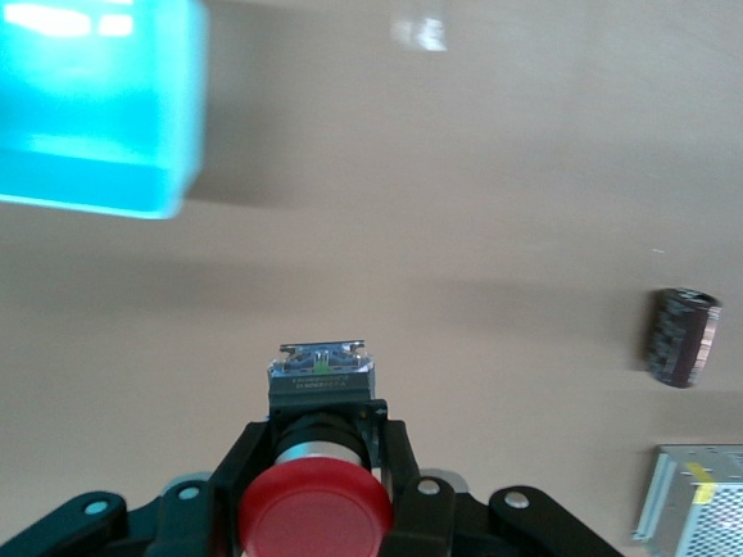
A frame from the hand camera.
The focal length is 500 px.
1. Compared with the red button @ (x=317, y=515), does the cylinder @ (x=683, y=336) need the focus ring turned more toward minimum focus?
no
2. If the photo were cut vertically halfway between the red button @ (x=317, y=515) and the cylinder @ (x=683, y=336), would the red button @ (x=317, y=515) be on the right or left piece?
left
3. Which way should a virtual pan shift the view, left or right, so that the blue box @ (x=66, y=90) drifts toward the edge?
right
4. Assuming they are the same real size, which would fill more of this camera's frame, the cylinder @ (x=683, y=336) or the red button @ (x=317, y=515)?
the red button
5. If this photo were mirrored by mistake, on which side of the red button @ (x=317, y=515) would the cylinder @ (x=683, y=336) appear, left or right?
left
